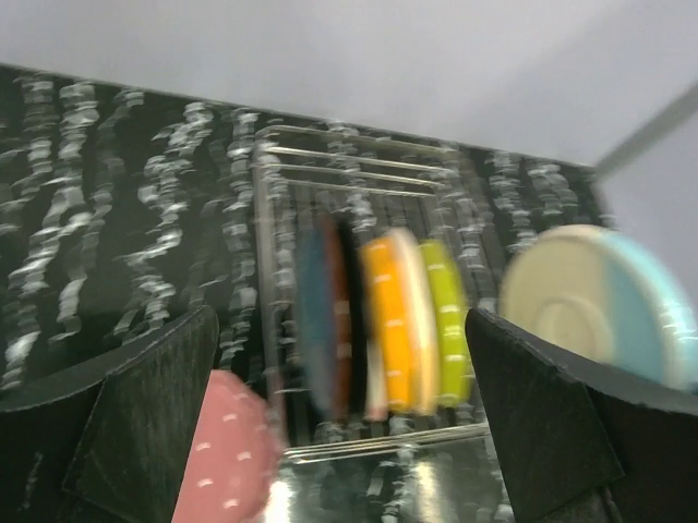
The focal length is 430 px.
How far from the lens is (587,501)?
79 millimetres

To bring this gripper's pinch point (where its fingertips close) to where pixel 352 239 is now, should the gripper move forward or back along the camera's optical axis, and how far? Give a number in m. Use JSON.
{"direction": "forward", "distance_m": 0.222}

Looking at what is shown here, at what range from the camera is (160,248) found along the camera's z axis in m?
0.540

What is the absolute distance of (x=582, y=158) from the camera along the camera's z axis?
0.939 m

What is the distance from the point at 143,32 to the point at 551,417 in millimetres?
671

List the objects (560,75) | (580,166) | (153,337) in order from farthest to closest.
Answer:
(580,166) → (560,75) → (153,337)

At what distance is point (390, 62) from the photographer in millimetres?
654

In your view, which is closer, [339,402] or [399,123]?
[339,402]

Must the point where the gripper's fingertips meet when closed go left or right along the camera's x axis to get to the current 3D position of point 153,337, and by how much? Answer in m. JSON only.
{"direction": "left", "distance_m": 0.050}

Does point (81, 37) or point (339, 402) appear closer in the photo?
point (339, 402)

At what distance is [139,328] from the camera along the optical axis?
1.595 feet

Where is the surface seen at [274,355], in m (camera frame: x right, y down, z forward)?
(-0.094, 0.111, 0.525)

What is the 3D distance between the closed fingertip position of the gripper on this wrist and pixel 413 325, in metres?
0.244

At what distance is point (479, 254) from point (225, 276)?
42.1 cm

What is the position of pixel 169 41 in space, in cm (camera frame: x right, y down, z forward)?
(-25.1, -31.0, 58.3)

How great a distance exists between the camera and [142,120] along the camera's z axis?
2.029ft

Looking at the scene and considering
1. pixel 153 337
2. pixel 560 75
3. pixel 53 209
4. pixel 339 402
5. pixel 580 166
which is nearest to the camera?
pixel 153 337

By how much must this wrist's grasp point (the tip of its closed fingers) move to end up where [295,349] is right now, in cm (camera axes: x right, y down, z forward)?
(-6.8, 8.7, 38.9)

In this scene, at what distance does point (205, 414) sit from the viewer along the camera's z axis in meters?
0.460

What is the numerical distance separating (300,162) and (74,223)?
0.328 metres

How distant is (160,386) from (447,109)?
2.490ft

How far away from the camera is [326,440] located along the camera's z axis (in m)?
0.501

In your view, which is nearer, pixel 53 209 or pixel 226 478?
pixel 226 478

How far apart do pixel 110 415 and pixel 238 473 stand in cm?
41.7

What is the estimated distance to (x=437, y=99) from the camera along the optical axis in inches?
28.95

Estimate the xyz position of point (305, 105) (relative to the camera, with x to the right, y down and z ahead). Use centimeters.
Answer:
(-7.5, -27.0, 71.3)

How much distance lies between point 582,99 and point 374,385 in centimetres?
70.0
